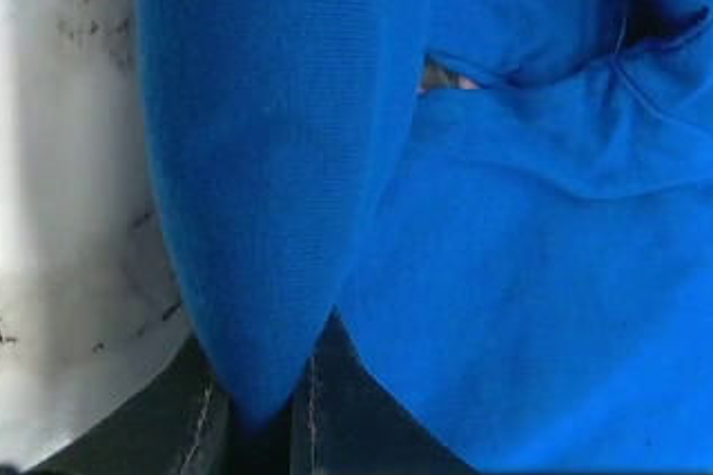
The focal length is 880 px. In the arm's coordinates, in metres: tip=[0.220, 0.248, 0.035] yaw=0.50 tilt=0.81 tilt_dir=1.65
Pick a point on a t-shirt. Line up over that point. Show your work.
T-shirt: at (284, 85)
Spot straight below the gripper: (244, 294)
Error right in the picture ≈ -0.009 m (measured in the arm's xy plane; from this camera angle, the point appears right of the landing spot)
Error up in the picture ≈ 0.039 m
Picture right, in the arm's axes = (cos(yaw), sin(yaw)) = (cos(0.50), sin(0.50)) = (0.878, 0.479)
Picture up, in the arm's axes = (-sin(yaw), cos(yaw)) = (-0.479, 0.878)
Move = error right × picture right + error up × picture up = -0.009 × (0.878, 0.479) + 0.039 × (-0.479, 0.878) = (-0.027, 0.030) m
Goal = tip + move = (0.220, 0.248) + (-0.027, 0.030) = (0.193, 0.278) m
Distance to move = √((-0.027)² + 0.030²) = 0.040 m
Lined up already (within 0.02 m)? 0.040 ≥ 0.02, so no
